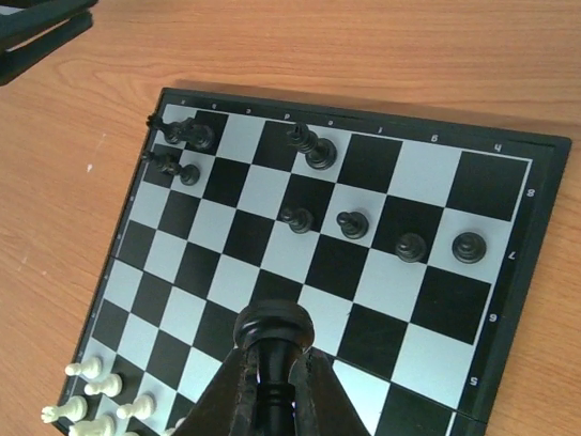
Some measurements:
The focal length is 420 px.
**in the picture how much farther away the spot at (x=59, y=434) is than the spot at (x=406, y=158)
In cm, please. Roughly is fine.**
Approx. 10 cm.

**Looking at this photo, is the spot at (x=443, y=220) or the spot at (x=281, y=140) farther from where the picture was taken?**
The spot at (x=281, y=140).

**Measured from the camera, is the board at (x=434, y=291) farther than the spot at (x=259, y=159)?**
No.

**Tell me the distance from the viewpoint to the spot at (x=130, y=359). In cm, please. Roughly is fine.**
Approx. 30 cm.

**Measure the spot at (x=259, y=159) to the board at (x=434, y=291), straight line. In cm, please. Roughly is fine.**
Approx. 14 cm.

